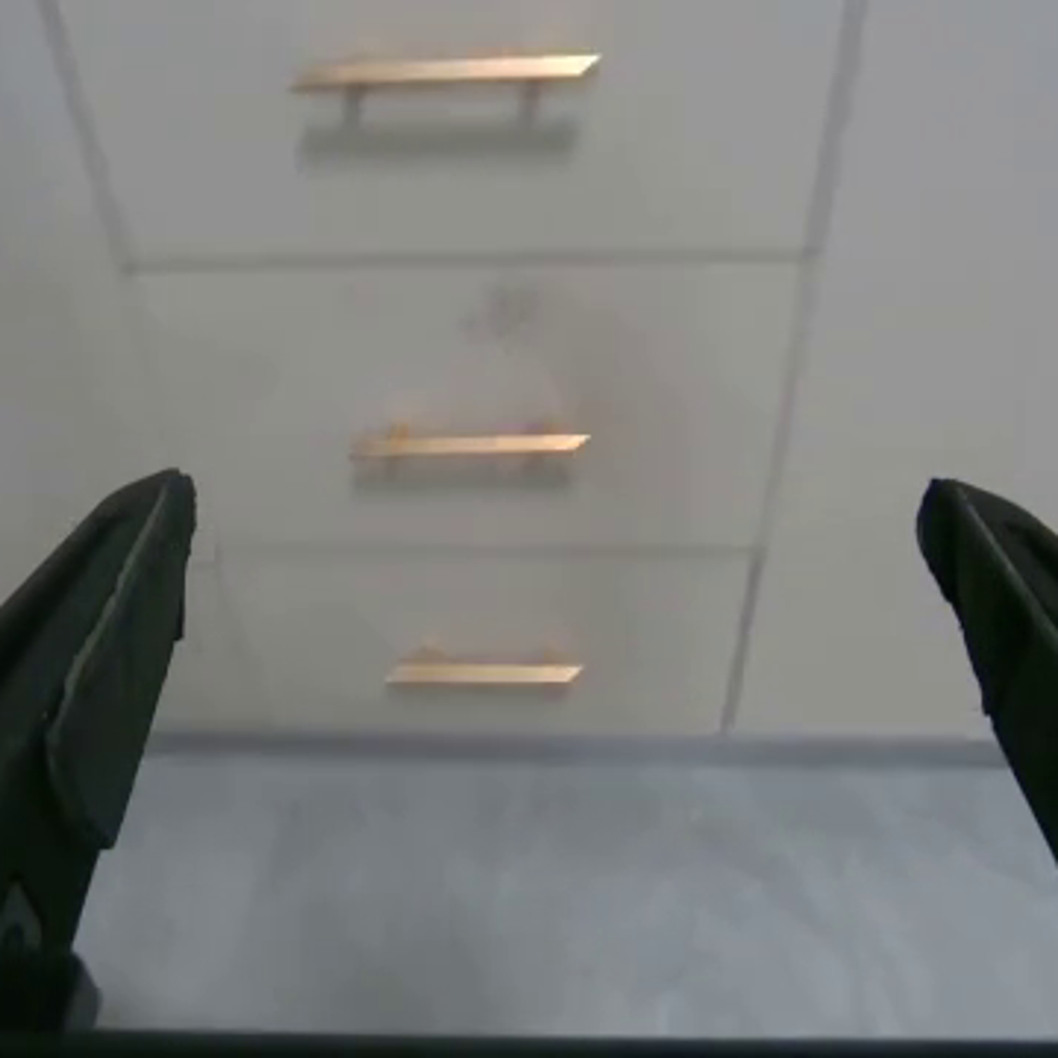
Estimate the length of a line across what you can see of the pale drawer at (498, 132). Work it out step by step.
Actual size ~ 39.7 cm
Edge pixels: (98, 132), (818, 132)
Size in pixels = 818 - 98 = 720 px
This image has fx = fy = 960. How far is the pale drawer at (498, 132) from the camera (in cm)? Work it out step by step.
Depth = focal length * actual size / size in pixels = 960 * 39.7 / 720 = 52.9 cm
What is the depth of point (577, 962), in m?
0.77
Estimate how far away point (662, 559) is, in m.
0.73
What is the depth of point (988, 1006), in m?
0.74
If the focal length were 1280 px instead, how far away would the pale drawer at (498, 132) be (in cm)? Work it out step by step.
Depth = focal length * actual size / size in pixels = 1280 * 39.7 / 720 = 70.6 cm
